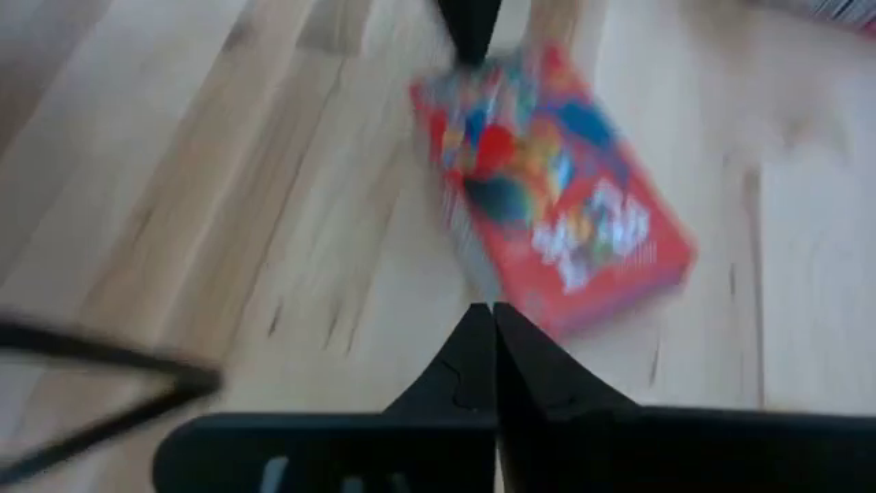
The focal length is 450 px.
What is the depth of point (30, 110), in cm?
24.6
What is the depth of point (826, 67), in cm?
24.0
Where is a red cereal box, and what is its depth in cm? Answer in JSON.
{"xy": [572, 245], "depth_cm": 16.8}
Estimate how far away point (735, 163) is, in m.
0.22
